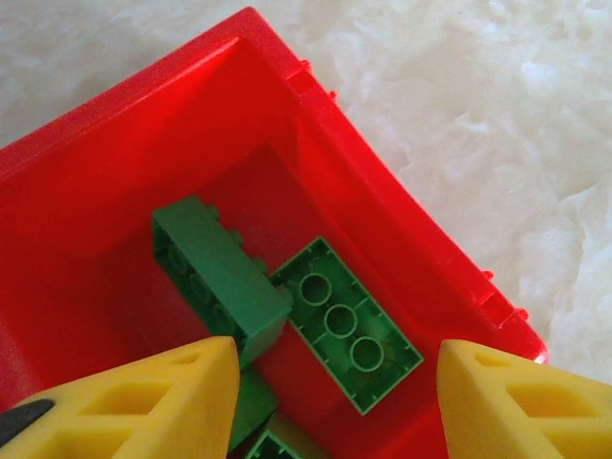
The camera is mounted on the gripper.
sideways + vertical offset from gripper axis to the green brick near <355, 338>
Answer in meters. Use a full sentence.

The alignment correction needed for the green brick near <355, 338> in the gripper frame is 0.007 m right and 0.048 m down.

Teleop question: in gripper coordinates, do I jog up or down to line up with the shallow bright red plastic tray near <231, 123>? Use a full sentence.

For pointing at the shallow bright red plastic tray near <231, 123>, the required vertical shift in the gripper's frame is up.

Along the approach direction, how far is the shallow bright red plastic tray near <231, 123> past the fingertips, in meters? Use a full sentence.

Along where the gripper points, the separation between its tips and the shallow bright red plastic tray near <231, 123> is 0.098 m.

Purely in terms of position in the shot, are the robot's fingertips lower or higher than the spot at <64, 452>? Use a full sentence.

In the shot, the robot's fingertips appear higher than the spot at <64, 452>.

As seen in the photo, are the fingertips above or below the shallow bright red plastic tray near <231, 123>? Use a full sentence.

In the photo, the fingertips are below the shallow bright red plastic tray near <231, 123>.

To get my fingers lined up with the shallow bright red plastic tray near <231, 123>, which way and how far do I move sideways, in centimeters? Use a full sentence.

The arm's lateral step to align the jaws with the shallow bright red plastic tray near <231, 123> is 4.3 cm left.

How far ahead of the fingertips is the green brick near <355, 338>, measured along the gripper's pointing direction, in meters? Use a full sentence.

The fingertips would draw level with the green brick near <355, 338> after a forward move of 0.057 m.

